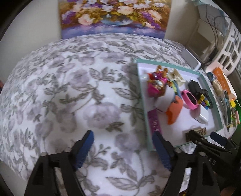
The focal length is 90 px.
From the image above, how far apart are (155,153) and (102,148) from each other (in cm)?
10.5

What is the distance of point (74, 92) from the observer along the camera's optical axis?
208 millimetres

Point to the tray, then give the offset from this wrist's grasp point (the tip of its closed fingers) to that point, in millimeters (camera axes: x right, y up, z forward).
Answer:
(141,90), offset (41, 67, 57)

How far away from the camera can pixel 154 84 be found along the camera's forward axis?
19.2 centimetres

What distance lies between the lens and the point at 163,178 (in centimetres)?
13.5

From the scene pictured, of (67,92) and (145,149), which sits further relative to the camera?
(67,92)

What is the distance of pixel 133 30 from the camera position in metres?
0.372

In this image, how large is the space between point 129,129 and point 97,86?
5.09 inches

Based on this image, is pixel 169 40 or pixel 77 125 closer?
pixel 77 125

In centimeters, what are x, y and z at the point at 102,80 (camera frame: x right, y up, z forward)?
(-5.0, 6.6, 22.9)

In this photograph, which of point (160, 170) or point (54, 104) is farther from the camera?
point (54, 104)

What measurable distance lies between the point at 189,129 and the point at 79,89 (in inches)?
11.89

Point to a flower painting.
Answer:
[114, 16]

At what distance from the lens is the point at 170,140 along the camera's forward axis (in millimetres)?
174

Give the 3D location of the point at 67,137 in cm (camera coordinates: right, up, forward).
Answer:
(-11.2, -6.6, 16.0)

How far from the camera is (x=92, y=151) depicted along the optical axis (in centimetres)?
15.5

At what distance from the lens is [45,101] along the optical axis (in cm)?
18.9

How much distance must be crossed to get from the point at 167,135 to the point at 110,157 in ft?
0.426

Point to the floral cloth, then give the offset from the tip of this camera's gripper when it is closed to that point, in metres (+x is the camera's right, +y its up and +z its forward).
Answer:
[67, 90], offset (-0.140, 0.075, 0.078)

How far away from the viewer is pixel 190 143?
17.2 cm
